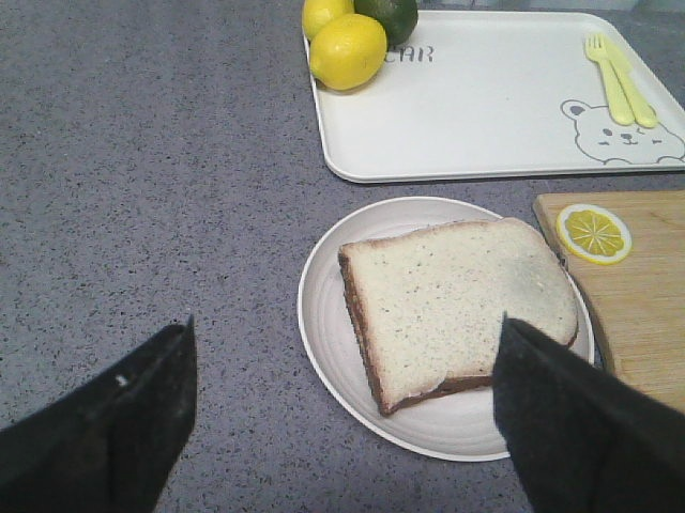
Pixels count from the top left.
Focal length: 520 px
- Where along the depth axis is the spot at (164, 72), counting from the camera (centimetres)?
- ~52.4 cm.
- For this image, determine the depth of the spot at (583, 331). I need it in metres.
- ~0.356 m.
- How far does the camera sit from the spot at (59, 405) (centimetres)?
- ~7.5 cm.
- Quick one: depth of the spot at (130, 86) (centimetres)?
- ~50.6 cm.
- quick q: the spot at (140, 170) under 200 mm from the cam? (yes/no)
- No.
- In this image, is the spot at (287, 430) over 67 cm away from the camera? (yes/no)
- No.
